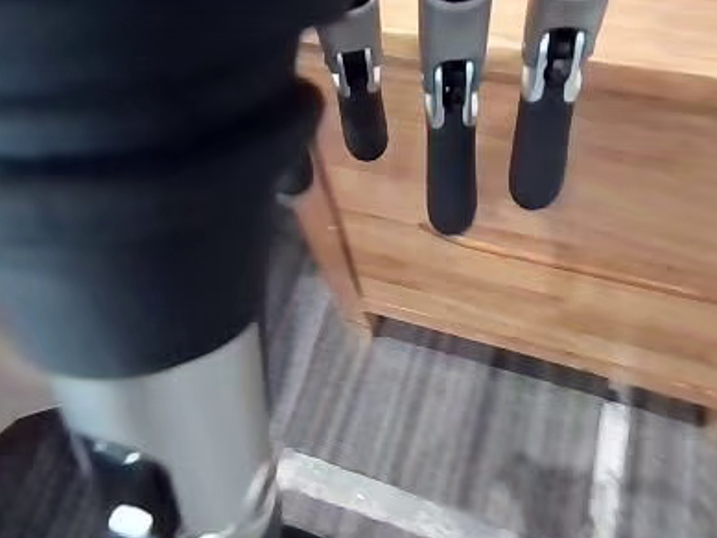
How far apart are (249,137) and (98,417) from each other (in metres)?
0.094

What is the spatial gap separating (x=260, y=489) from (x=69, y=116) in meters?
0.166

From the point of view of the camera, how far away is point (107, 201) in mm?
104

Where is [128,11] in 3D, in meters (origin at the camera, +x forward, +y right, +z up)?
(0.070, -0.027, 0.030)

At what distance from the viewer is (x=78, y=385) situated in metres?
0.147

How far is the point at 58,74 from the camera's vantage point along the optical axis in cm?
7.1

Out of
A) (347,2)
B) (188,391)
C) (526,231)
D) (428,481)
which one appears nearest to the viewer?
(347,2)

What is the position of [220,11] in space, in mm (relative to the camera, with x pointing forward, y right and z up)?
(83, -19, 36)

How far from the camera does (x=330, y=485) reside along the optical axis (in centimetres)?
97.1

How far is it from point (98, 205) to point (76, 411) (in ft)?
0.256

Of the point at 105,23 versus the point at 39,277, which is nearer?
the point at 105,23

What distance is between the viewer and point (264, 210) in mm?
127

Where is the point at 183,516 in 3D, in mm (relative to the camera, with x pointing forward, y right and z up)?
(193, -59, -83)

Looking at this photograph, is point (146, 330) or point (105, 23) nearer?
point (105, 23)

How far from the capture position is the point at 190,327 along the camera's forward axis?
139 millimetres

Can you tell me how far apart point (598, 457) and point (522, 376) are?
17.2 cm

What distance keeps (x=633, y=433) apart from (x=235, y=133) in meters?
0.985

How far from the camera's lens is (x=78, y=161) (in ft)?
0.328

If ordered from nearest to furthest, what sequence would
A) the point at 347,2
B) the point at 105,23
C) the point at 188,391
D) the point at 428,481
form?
1. the point at 105,23
2. the point at 347,2
3. the point at 188,391
4. the point at 428,481

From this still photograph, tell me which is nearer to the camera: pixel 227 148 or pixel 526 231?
pixel 227 148

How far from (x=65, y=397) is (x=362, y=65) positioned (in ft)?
0.417

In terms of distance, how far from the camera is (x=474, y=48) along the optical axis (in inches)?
6.48

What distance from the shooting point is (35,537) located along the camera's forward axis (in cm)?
93.1
